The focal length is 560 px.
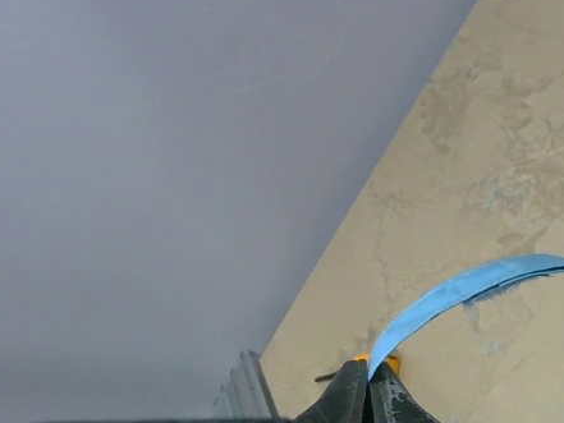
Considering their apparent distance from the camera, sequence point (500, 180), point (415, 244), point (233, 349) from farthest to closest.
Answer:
1. point (233, 349)
2. point (415, 244)
3. point (500, 180)

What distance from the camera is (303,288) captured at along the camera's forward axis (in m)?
0.750

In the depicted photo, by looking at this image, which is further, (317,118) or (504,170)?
(317,118)

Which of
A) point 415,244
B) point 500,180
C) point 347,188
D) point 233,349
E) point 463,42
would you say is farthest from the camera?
point 233,349

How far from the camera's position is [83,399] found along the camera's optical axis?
0.766m

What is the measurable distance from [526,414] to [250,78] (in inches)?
18.24

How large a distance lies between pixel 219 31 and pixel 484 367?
446 mm

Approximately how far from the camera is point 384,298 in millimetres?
587

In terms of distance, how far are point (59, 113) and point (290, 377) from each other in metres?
0.396

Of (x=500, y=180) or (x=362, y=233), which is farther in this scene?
(x=362, y=233)

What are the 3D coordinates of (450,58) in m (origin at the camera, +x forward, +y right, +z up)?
(0.662, 0.208, 0.189)

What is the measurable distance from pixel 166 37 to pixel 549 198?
1.399ft

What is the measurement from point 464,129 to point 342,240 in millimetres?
219

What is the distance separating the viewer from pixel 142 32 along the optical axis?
0.615 m

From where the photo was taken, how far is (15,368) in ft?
2.381

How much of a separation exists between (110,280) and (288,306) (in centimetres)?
23.5

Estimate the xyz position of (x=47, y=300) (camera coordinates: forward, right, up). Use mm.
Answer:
(704, -271, -106)

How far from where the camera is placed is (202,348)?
30.84 inches

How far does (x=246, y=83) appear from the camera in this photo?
2.166 ft

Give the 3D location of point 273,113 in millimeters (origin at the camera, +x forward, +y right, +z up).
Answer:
(680, -8, 118)

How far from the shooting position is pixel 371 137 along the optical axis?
0.721 m

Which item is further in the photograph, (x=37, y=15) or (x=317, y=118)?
(x=317, y=118)

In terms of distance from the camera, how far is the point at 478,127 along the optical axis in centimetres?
56.0
